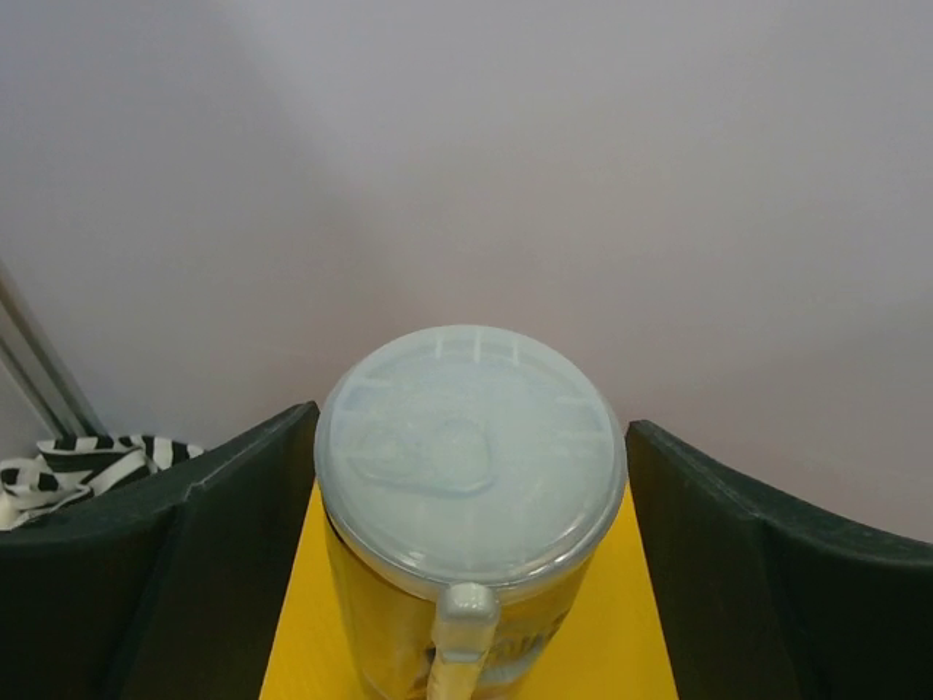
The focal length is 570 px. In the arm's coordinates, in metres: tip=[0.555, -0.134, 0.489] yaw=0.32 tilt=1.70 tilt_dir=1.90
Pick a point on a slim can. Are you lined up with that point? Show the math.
Slim can: pixel (467, 452)
Going straight down, the gripper lands at: (472, 426)
Offset right in the image: about -0.003 m
Offset up in the image: about -0.028 m
Image right, in the arm's axes = (cos(yaw), sin(yaw)) = (cos(0.32), sin(0.32)) = (0.949, 0.315)
Image up, in the arm's axes = (-sin(yaw), cos(yaw)) = (-0.315, 0.949)
Move = offset right * image right + offset up * image up = -0.003 * (0.949, 0.315) + (-0.028) * (-0.315, 0.949) = (0.006, -0.028) m
New position = tip + move = (0.555, -0.134) + (0.006, -0.028) = (0.561, -0.162) m
Distance to move = sqrt(0.006^2 + (-0.028)^2) = 0.029 m
Lined up (within 0.02 m)? 0.029 >= 0.02, so no
